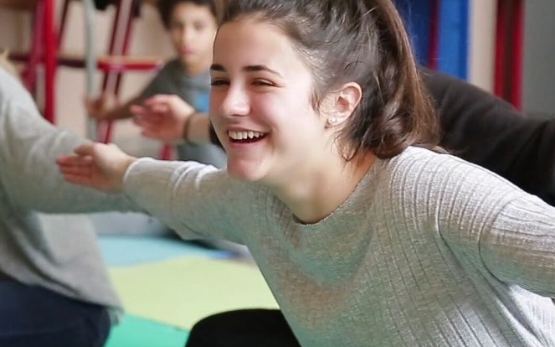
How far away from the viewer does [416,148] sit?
145 centimetres

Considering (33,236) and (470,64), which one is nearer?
(33,236)

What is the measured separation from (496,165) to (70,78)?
14.6 ft

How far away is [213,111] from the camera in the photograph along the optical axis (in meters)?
1.43

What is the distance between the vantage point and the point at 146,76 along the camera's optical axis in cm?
640

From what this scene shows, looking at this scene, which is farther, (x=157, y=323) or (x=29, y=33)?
(x=29, y=33)

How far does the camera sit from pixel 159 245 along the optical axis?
3.97 meters

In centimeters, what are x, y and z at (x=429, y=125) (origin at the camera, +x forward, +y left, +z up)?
(153, -18, 6)

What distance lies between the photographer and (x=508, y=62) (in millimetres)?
6869

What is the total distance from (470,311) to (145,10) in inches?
199

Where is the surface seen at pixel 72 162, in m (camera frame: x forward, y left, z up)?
(2.04, 0.33, 0.02)

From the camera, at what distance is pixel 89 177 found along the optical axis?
2026mm

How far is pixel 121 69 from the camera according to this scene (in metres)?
5.24

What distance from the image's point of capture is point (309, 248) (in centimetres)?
149

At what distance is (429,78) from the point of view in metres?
1.94

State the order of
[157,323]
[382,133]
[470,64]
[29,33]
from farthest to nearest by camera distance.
[470,64], [29,33], [157,323], [382,133]

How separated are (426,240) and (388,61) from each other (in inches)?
10.2

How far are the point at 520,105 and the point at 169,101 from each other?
14.4 feet

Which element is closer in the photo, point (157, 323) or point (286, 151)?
point (286, 151)

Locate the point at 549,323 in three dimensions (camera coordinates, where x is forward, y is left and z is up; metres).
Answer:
(1.41, -0.30, -0.16)

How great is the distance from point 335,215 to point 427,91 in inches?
9.6

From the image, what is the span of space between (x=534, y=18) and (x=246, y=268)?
3.99 meters

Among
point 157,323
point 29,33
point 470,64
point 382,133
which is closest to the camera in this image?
point 382,133
